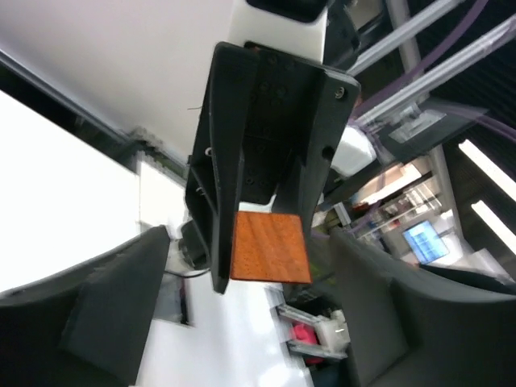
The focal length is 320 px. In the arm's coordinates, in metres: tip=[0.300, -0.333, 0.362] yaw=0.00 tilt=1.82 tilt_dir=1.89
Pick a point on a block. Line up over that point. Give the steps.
Block: at (270, 246)
Where the gripper would land: (226, 247)
Offset right in the image ≈ 0.002 m
Offset up in the image ≈ -0.019 m
Image right, in the arm's axes = (cos(yaw), sin(yaw)) = (cos(0.00), sin(0.00)) = (1.000, 0.000)
Image up, in the arm's axes = (-sin(yaw), cos(yaw)) = (0.000, 1.000)
Move = offset right * image right + offset up * image up = 0.002 * (1.000, 0.000) + (-0.019) * (0.000, 1.000) = (0.002, -0.019) m
New position = tip + move = (0.300, -0.333) + (0.002, -0.019) = (0.302, -0.352) m
Distance to move = sqrt(0.002^2 + (-0.019)^2) = 0.019 m
Lined up before moving (within 0.02 m)? 0.019 < 0.02, so yes
